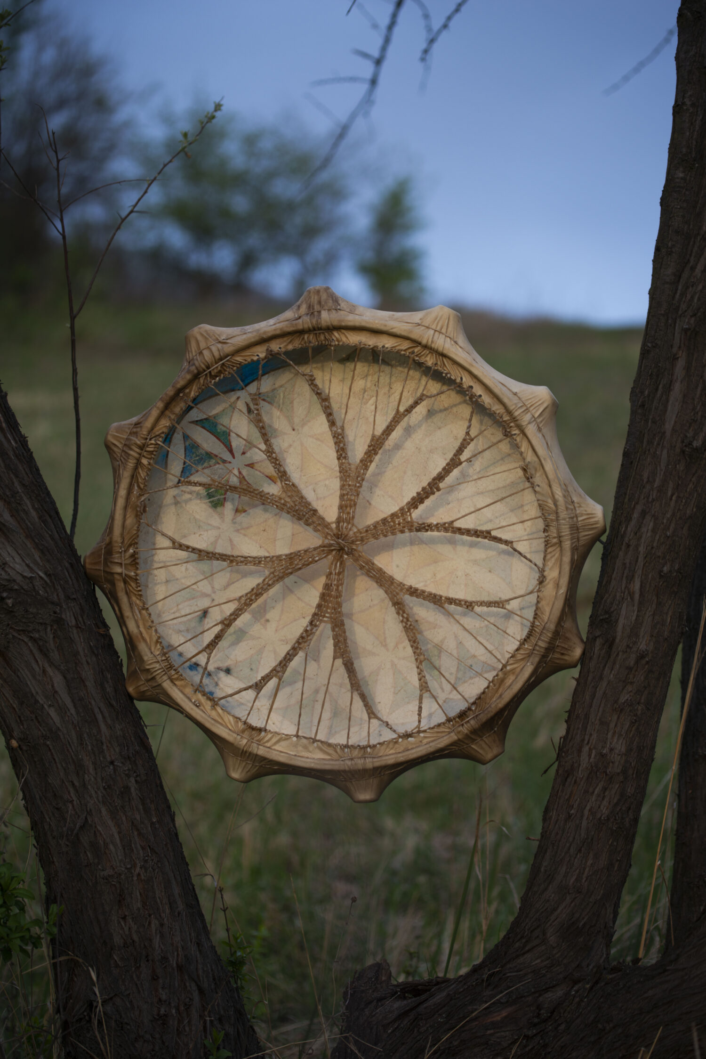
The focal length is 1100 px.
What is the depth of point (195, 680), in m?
1.075
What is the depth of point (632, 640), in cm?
91.9
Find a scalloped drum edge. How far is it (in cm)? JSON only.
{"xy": [448, 351], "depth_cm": 99.3}
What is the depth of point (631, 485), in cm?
92.6
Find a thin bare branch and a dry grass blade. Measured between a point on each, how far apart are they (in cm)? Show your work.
Thin bare branch: pixel (146, 191), depth ~ 106.1 cm
Dry grass blade: pixel (465, 886), depth ~ 106.1 cm
Gap across the image ~ 73.6 cm
Depth gap = 106.1 - 106.1 = 0.0 cm
Total distance = sqrt(gap across the image**2 + depth gap**2) = sqrt(73.6**2 + 0.0**2) = 73.6 cm
